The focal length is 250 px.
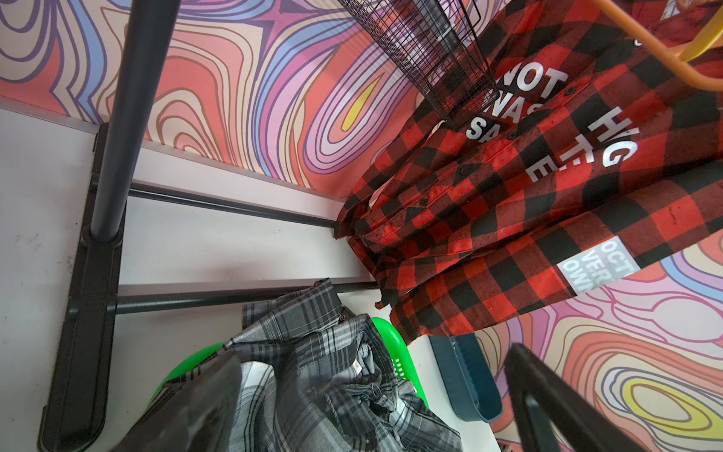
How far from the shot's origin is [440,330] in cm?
41.1

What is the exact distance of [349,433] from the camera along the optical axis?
61 mm

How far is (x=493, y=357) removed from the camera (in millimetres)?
740

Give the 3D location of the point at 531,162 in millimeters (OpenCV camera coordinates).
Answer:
(234, -79, 350)

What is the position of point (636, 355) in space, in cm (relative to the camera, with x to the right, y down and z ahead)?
(60.5, 27.5, 55.6)

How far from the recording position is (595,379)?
59.4cm

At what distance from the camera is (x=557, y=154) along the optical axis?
336 mm

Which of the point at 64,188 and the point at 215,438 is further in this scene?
the point at 64,188

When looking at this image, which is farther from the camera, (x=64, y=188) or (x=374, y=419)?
(x=64, y=188)

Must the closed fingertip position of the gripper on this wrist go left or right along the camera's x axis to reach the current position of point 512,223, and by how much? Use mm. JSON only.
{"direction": "right", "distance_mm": 203}

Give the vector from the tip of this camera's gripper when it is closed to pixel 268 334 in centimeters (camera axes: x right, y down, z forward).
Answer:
(-10.5, 6.6, 18.6)

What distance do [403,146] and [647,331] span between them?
0.66m

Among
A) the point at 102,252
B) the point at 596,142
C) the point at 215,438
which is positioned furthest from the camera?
the point at 596,142

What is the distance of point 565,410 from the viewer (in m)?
0.06

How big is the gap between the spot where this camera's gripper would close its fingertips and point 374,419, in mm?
28

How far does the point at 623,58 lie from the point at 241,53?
524 mm

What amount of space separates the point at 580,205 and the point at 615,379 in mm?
526

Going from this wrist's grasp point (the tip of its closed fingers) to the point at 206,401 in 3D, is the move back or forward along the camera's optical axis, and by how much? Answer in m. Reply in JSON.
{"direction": "back", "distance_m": 0.019}

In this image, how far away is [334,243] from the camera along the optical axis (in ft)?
2.07

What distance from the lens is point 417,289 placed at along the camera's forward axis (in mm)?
441

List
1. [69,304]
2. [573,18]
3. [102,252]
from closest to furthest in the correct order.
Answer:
[69,304], [102,252], [573,18]

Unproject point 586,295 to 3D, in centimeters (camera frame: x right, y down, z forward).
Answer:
(55.3, 16.7, 62.3)

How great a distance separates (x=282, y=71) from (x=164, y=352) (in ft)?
1.45

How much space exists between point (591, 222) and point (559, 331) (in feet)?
1.63

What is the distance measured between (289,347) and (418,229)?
27.1 centimetres

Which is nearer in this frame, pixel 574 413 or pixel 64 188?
pixel 574 413

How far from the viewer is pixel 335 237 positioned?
62.9 centimetres
